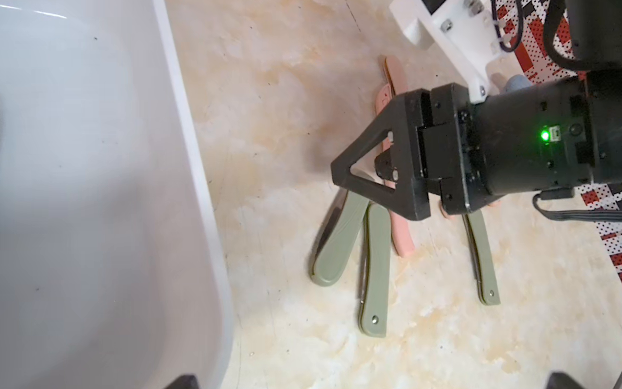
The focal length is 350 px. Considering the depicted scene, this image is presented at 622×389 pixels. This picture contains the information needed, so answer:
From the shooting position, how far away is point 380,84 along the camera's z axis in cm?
35.7

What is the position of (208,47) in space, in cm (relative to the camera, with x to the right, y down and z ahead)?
(-7.4, -10.3, 28.0)

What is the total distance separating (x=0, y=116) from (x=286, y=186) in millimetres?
156

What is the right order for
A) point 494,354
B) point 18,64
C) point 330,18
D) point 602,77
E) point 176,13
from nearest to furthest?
point 602,77 → point 18,64 → point 176,13 → point 494,354 → point 330,18

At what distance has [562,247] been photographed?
1.380 ft

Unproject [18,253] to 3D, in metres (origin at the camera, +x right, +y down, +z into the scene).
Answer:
(-0.136, 0.026, 0.192)

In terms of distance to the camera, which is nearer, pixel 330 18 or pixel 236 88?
pixel 236 88

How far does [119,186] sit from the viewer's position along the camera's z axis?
22.0 centimetres

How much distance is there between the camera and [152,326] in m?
0.204

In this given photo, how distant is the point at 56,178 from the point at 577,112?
0.884 ft

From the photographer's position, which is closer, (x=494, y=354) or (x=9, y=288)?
(x=9, y=288)

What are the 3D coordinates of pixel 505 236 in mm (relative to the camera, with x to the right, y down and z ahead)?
(224, 45, 372)

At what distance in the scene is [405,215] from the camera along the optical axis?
20.0 centimetres

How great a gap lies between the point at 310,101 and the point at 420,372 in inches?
8.91

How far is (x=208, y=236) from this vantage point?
0.545 feet

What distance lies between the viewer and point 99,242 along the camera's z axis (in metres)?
0.207

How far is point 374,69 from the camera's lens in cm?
36.0

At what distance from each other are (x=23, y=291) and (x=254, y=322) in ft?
0.361

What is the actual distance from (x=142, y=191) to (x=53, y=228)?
1.70 inches

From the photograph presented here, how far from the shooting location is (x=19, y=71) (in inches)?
8.62

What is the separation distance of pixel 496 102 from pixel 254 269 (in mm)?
178

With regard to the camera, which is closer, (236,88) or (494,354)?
(236,88)

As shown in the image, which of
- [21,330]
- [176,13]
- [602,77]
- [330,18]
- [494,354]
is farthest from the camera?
[330,18]
